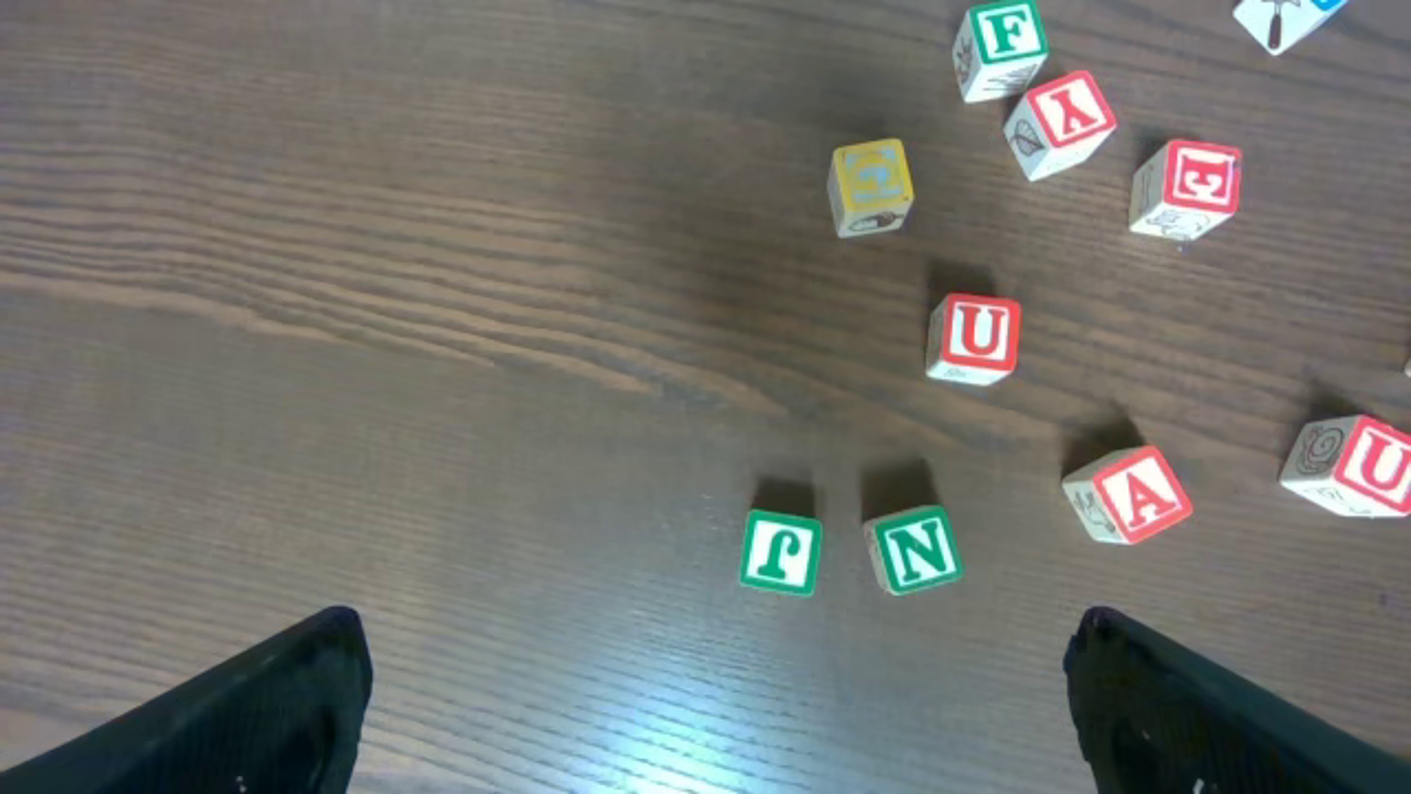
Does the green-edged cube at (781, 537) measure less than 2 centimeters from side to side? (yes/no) no
